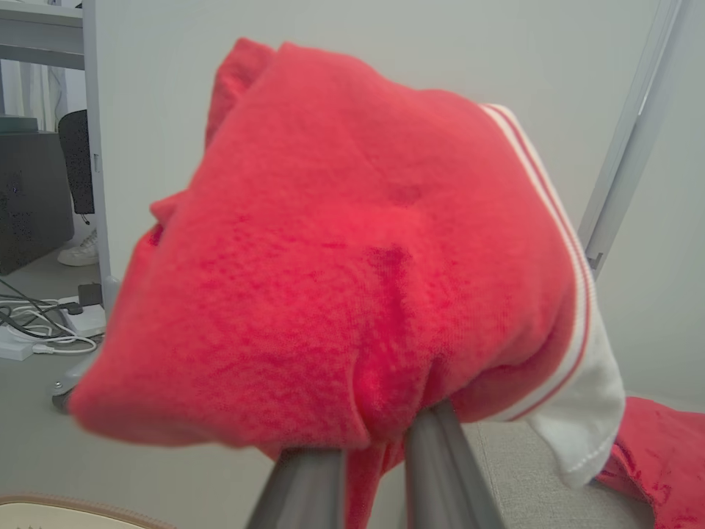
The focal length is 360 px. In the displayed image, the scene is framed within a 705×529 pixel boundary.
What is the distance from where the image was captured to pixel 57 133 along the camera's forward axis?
4.443ft

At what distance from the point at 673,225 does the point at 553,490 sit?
60.1 cm

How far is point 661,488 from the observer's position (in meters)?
0.26

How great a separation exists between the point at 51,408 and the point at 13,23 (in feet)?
2.48

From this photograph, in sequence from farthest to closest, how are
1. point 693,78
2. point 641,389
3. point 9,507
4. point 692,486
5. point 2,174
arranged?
point 2,174, point 641,389, point 693,78, point 9,507, point 692,486

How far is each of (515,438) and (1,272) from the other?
5.135 ft

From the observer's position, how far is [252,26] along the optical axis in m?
0.60

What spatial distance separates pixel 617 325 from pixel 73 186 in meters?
1.67

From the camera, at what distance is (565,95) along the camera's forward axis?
0.59 meters

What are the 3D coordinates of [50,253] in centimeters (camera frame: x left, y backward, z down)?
(118.4, -143.4, -4.2)

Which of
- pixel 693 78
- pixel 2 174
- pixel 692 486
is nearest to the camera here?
pixel 692 486

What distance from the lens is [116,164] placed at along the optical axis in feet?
2.33

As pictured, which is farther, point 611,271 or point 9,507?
point 611,271

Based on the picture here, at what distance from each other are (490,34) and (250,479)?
0.86 m

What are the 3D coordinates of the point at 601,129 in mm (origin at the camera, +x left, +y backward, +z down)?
(-431, -599, -234)

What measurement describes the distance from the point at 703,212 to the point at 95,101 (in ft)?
3.74

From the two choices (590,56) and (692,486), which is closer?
(692,486)

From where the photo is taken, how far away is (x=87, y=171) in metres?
1.24

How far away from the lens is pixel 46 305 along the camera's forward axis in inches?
41.12

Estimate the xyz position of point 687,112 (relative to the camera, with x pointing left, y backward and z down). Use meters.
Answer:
(-0.569, -0.569, -0.261)

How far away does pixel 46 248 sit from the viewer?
142.9 cm

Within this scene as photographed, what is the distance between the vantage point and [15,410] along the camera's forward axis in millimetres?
701

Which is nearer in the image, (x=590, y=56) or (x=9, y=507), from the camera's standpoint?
(x=9, y=507)
